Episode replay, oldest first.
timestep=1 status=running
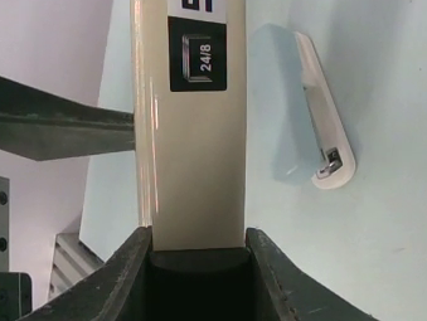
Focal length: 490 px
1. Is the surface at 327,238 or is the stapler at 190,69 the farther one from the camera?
the surface at 327,238
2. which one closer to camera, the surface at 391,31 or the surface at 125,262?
the surface at 125,262
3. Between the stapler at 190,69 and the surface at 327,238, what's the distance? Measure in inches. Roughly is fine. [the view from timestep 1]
8 inches
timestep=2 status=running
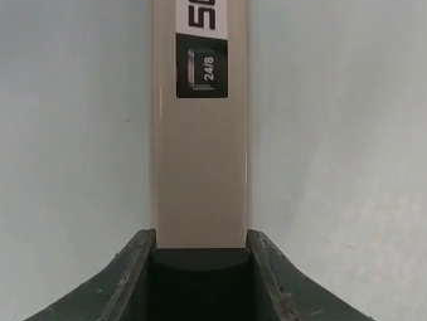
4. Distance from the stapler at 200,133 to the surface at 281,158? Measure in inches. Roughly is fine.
2 inches
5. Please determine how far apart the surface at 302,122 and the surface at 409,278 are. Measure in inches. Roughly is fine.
3 inches
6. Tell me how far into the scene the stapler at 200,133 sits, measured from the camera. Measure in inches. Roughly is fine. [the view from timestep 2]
5 inches
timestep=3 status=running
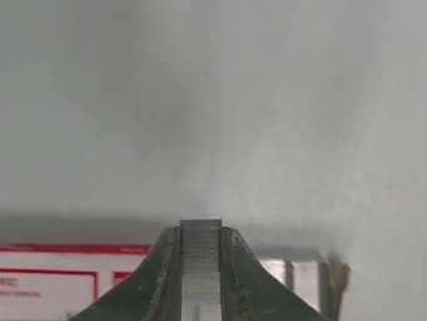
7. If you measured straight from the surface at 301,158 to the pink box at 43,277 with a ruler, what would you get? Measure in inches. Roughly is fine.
4 inches
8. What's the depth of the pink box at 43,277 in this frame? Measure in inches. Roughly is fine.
6 inches
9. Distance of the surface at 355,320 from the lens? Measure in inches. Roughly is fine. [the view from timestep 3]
7 inches
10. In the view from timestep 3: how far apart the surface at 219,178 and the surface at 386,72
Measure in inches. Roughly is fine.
3 inches
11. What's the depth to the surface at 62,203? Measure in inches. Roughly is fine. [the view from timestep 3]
7 inches
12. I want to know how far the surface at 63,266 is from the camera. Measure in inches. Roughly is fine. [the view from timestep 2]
7 inches
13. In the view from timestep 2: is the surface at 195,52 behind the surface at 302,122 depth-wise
no
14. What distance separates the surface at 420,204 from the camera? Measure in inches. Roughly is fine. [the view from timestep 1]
10 inches
